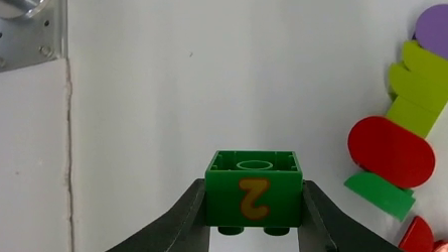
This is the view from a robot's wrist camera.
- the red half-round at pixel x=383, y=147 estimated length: 62 mm.
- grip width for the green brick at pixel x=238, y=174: 32 mm.
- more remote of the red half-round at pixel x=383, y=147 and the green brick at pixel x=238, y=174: The red half-round.
